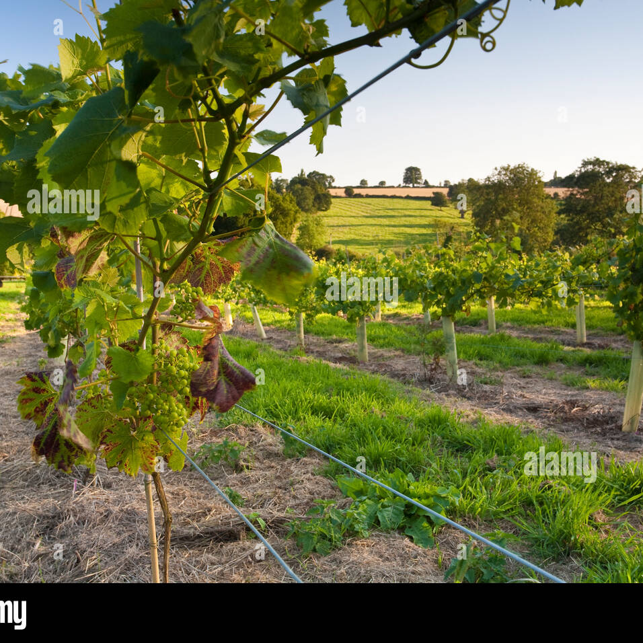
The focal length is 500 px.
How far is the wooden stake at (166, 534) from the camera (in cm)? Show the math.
Edges: (156, 472), (167, 580)
True span ≈ 37.2 cm
Apparent span = sqrt((167 - 156)^2 + (580 - 472)^2) = 109 px
Depth = focal length * true span / apparent span = 500 * 37.2 / 109 = 170.6 cm
